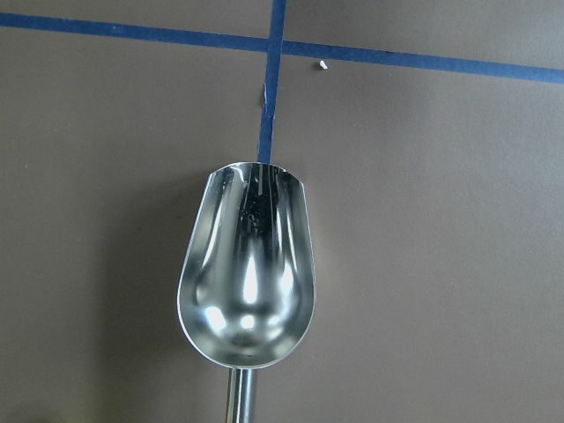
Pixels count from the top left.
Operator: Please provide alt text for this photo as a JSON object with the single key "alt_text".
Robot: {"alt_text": "A shiny metal scoop above a greyish-brown surface marked with blue lines."}
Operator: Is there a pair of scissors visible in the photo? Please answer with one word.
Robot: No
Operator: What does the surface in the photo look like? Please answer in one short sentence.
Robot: The surface is a plain greyish-brown one marked with blue lines.
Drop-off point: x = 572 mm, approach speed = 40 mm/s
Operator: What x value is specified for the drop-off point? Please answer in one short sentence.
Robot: The x value specified for the drop-off point is 572 mm.
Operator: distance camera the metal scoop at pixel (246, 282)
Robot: 300 millimeters.
